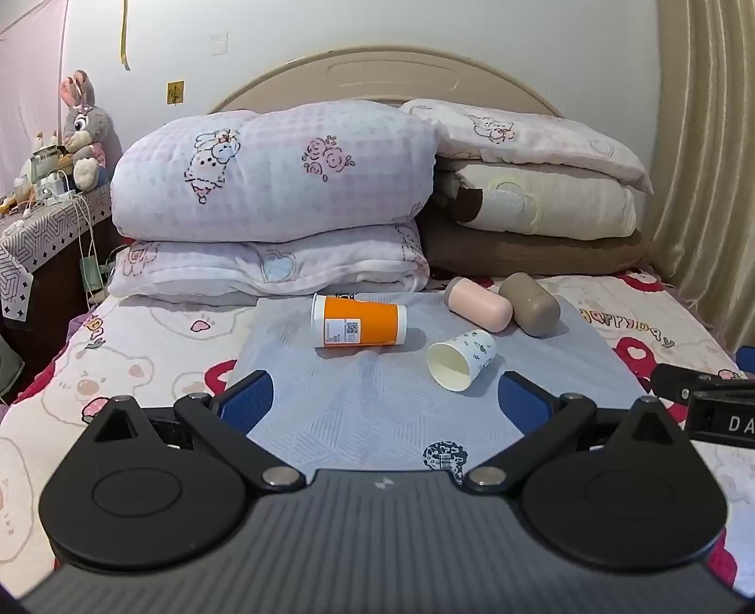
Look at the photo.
Q: Suppose a robot must pull the brown cup at (x=531, y=304), not push it, so it ends up further off-centre in the image. Which side of the brown cup at (x=531, y=304) should the gripper hold, left or right?
A: right
Q: From the camera's angle, does the pink cup at (x=477, y=302) head right if it's pushed at the orange paper cup at (x=357, y=319)?
A: no
Q: To narrow the gap between the orange paper cup at (x=357, y=319) and the pink cup at (x=477, y=302) by nudging only the pink cup at (x=477, y=302), which side of the pink cup at (x=477, y=302) do you touch, right or left, in the camera's view?
A: right
